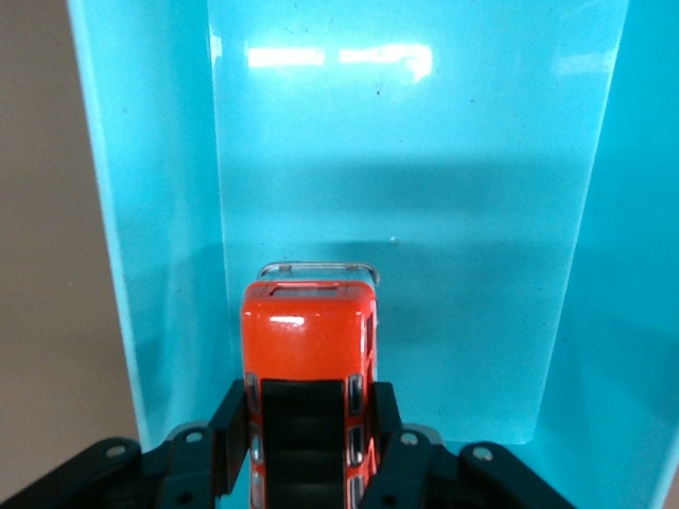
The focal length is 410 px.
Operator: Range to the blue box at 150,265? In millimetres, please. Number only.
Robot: 185
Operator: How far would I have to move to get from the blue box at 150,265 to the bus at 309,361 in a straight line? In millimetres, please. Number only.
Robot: 94
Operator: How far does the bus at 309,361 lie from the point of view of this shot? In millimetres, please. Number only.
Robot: 139
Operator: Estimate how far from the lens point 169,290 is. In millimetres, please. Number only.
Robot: 203
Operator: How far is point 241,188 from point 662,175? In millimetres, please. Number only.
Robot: 216
